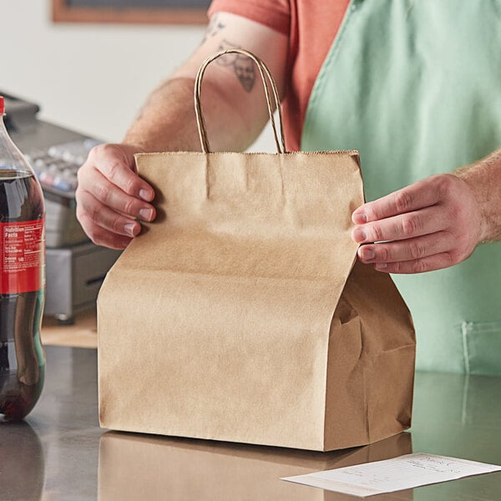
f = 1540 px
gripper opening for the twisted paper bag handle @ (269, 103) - 0.3 feet.
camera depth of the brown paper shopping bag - 4.6 feet.
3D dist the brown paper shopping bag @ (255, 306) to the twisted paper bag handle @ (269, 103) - 0.6 feet.
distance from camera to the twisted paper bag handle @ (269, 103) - 4.8 feet.
